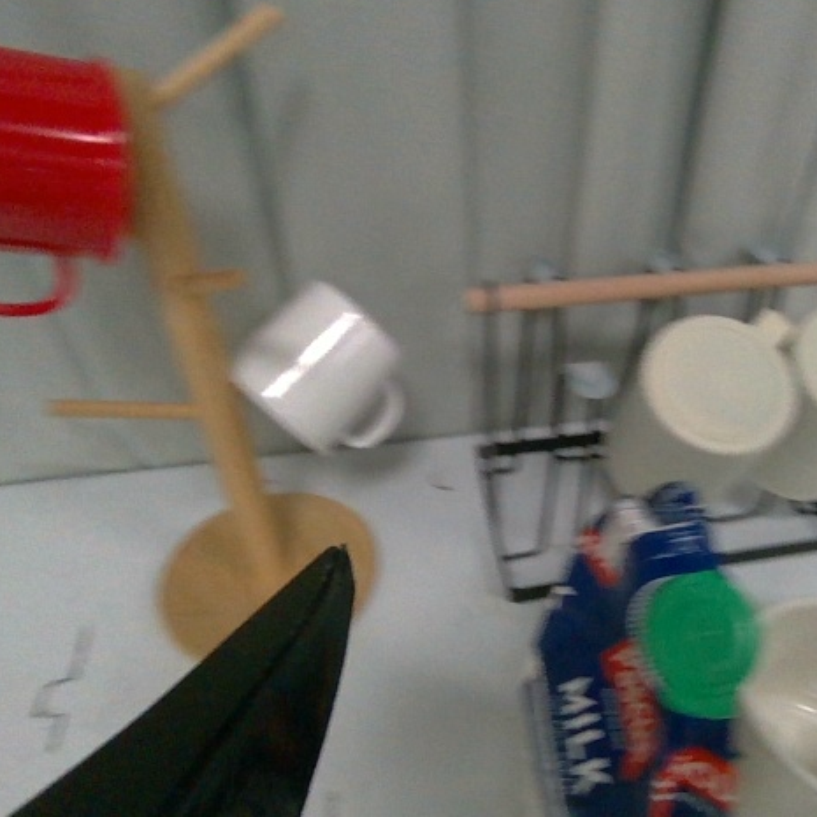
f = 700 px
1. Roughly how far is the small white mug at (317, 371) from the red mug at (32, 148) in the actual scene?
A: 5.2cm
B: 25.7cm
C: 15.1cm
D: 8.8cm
C
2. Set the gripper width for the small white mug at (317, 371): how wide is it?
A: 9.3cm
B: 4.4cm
A
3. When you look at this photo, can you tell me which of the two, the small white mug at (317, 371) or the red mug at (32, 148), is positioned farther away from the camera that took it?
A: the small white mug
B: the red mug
A
